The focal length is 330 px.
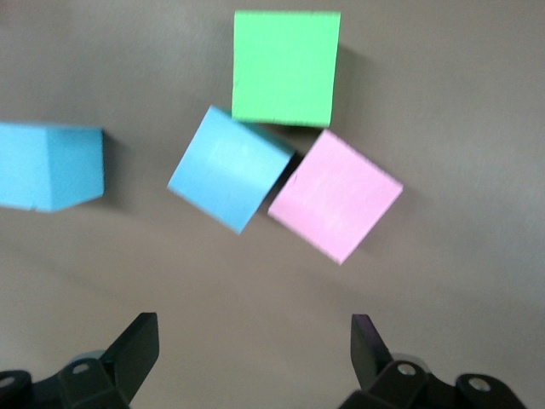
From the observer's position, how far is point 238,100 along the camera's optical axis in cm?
19.9

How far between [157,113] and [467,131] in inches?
9.47

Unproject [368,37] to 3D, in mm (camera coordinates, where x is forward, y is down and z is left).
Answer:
(235, -122, -67)

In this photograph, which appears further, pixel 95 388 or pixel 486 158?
pixel 486 158

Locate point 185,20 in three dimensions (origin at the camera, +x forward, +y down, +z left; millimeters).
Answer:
(249, -142, 68)

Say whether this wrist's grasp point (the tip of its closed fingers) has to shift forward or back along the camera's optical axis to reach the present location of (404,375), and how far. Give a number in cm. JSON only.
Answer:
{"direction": "back", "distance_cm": 6.2}

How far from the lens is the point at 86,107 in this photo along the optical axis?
0.28m

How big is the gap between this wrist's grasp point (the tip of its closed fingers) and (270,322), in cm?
14.9

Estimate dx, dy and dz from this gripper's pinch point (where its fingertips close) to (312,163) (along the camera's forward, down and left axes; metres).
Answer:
(0.040, -0.090, -0.034)

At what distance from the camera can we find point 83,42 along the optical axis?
26.4cm

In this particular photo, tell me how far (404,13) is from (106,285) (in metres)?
0.34

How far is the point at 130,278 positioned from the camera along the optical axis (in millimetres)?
314

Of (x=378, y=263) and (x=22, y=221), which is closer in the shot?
(x=378, y=263)

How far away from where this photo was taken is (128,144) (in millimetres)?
280

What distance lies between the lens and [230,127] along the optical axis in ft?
0.68

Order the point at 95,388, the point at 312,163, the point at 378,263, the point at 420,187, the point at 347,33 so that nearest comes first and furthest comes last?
the point at 95,388 < the point at 312,163 < the point at 347,33 < the point at 420,187 < the point at 378,263

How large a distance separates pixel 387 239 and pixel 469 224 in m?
0.06

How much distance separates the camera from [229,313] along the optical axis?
0.31 meters

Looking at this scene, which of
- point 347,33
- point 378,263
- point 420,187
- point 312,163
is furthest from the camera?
point 378,263

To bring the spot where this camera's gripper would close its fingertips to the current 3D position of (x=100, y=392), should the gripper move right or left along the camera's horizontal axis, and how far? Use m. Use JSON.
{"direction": "left", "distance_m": 0.036}

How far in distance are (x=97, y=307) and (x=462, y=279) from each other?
340mm

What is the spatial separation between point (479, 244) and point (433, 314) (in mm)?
72

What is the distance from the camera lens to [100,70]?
26.7 cm

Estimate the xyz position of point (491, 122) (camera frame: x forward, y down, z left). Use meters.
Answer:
(0.238, -0.062, -0.158)

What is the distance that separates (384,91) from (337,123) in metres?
0.04

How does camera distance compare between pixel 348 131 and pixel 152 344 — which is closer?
pixel 152 344

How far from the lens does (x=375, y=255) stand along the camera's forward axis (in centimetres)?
27.6
